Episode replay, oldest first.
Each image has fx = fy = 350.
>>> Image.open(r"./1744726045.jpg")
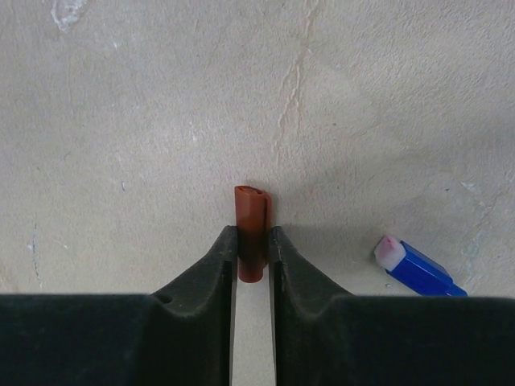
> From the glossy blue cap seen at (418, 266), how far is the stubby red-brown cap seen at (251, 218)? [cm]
7.0
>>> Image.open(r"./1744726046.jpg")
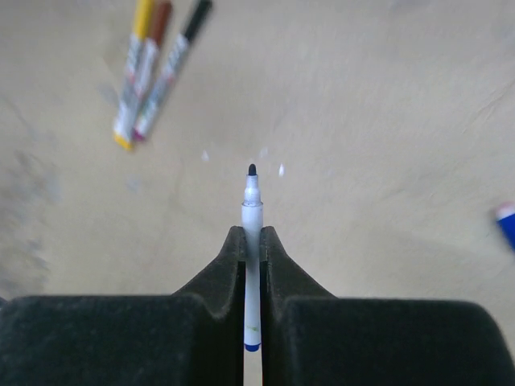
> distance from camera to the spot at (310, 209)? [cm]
27.6
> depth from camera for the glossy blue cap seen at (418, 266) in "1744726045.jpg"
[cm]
13.9
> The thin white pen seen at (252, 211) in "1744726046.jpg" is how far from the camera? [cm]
13.0
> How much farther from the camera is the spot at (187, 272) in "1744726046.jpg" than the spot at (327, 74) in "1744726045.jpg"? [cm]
18.5
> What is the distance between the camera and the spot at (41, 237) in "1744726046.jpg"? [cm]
38.2
